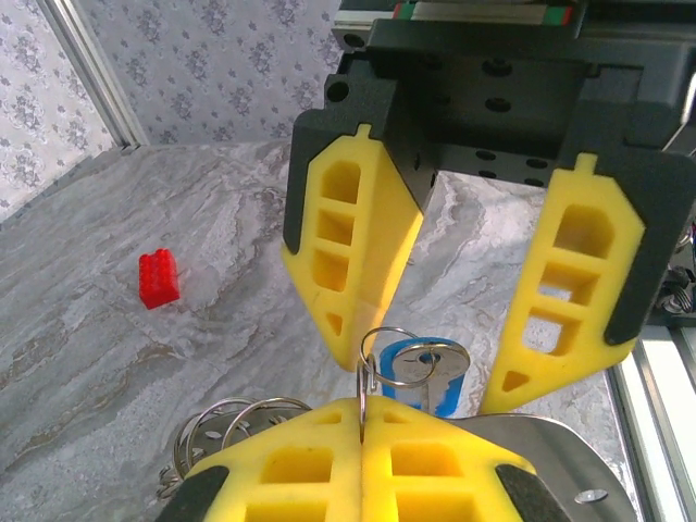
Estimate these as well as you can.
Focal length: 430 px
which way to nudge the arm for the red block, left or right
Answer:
left
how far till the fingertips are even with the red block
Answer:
0.295 metres
